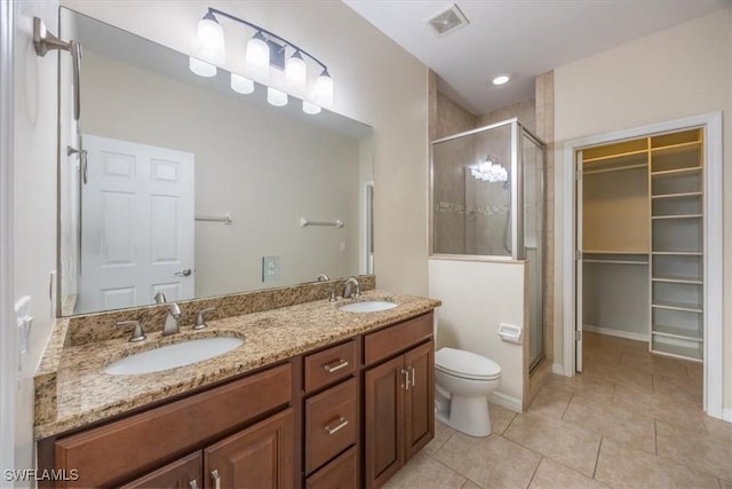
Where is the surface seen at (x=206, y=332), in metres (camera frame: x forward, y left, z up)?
(1.16, 0.62, -0.34)

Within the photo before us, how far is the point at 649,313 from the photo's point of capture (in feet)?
10.4

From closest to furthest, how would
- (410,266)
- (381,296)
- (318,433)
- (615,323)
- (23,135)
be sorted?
1. (23,135)
2. (318,433)
3. (381,296)
4. (410,266)
5. (615,323)

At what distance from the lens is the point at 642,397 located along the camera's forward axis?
223cm

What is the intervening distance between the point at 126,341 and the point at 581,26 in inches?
128

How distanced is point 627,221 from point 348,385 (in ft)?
12.4

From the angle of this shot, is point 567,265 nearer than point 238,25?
No

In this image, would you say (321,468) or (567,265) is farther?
(567,265)

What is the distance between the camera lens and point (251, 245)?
151 centimetres

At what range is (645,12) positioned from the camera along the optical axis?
2.01 metres

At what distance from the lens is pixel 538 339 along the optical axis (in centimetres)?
262

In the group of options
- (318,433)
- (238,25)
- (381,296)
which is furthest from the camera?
(381,296)

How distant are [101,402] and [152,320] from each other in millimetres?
570

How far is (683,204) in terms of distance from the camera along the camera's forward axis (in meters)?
2.97

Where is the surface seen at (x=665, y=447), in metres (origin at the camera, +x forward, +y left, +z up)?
(1.71, -1.72, -1.16)

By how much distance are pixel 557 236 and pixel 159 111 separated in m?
2.96

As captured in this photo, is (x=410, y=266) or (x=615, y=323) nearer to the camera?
(x=410, y=266)

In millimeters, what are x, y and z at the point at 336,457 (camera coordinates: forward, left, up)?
(1172, 115, -837)

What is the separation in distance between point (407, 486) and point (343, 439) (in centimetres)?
59

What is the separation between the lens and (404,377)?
57.7 inches

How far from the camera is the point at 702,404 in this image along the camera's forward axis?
2086 millimetres

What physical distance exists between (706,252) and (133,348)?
3.27 metres

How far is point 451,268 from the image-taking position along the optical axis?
2439 mm
